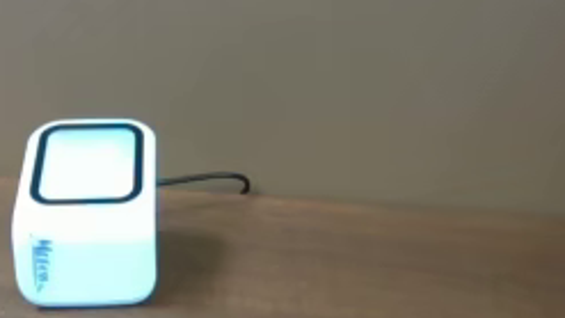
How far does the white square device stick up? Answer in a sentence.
The white square device rises 8.2 centimetres from the table.
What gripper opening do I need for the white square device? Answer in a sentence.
For the white square device, the width is 8.8 centimetres.
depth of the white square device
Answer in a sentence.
The white square device sits 45.7 centimetres from the camera.
